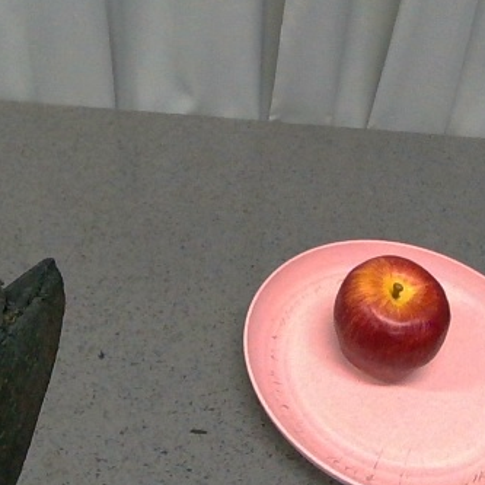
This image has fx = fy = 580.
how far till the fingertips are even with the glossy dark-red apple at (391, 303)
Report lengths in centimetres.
It's 21.4 cm.
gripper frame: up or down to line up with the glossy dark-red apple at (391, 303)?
The gripper should go down.
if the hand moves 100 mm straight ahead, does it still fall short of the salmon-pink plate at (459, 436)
Yes.
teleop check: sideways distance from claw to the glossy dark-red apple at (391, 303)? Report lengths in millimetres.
About 86 mm right, I think.
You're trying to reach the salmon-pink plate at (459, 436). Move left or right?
Looks like right.
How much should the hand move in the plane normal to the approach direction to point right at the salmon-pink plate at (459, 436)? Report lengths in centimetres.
It's 13.0 cm right and 27.2 cm down.
